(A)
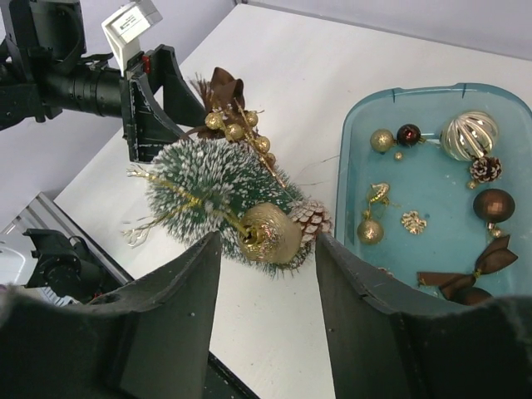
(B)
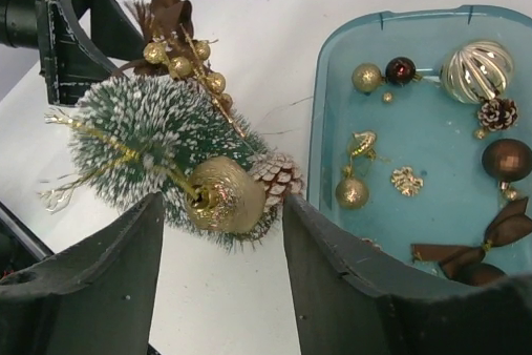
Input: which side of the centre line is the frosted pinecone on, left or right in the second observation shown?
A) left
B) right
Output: B) right
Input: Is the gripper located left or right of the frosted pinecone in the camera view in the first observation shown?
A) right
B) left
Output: B) left
